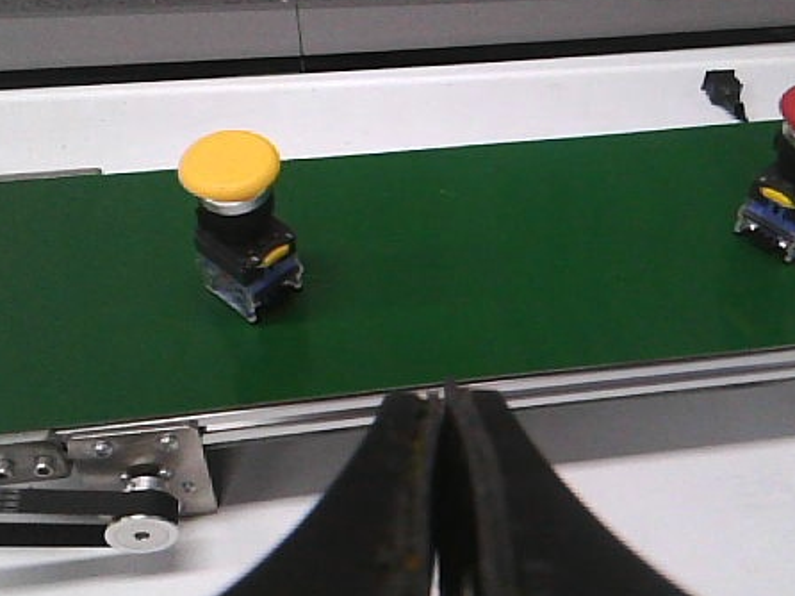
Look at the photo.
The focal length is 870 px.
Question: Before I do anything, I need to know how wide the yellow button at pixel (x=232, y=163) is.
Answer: 36 mm

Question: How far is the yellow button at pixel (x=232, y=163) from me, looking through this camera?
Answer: 321 mm

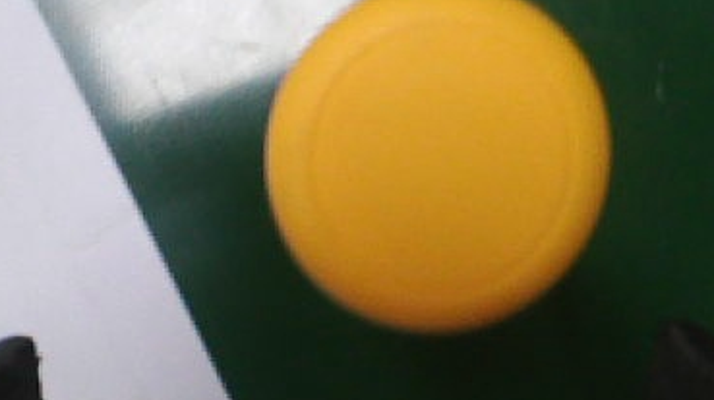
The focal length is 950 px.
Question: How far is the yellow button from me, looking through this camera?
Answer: 103 mm

